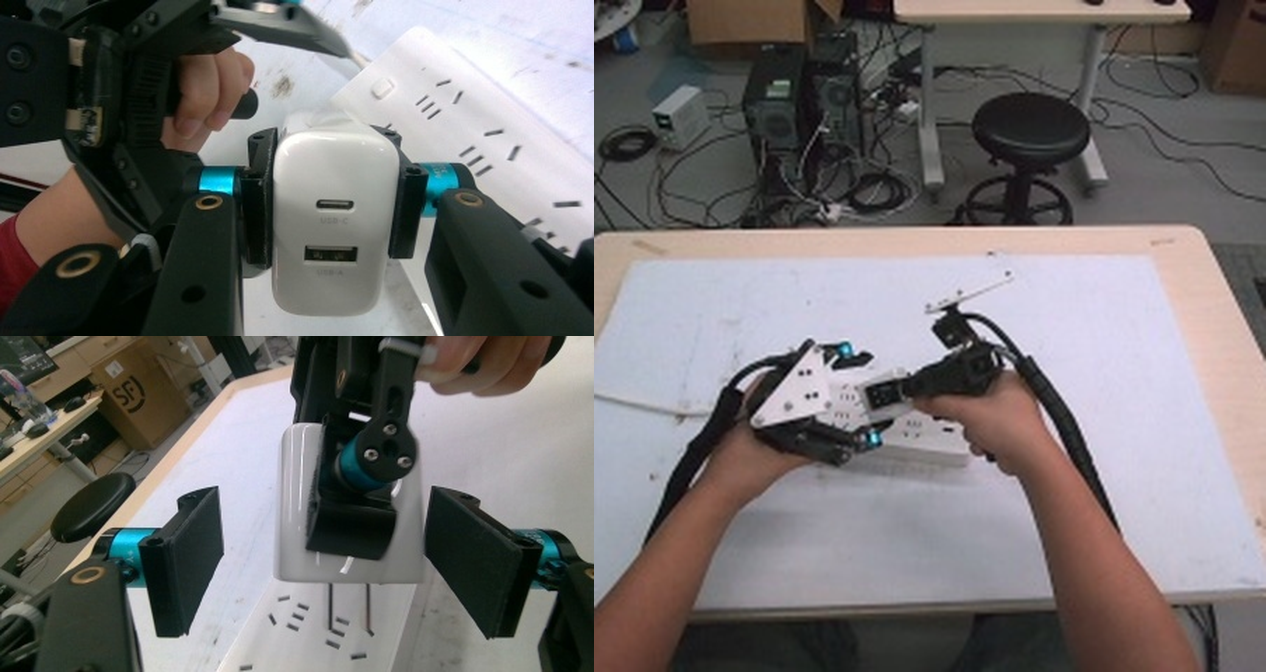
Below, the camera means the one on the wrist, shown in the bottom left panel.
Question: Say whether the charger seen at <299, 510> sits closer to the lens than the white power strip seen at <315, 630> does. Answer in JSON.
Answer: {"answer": true}

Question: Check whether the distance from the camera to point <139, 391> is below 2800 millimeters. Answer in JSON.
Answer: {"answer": true}

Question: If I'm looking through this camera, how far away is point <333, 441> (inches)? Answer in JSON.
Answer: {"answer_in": 4.0}

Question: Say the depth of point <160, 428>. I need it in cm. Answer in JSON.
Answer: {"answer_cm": 237.5}

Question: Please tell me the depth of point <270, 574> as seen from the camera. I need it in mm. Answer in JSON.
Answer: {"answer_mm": 238}

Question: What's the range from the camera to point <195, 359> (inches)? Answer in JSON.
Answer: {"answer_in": 84.6}

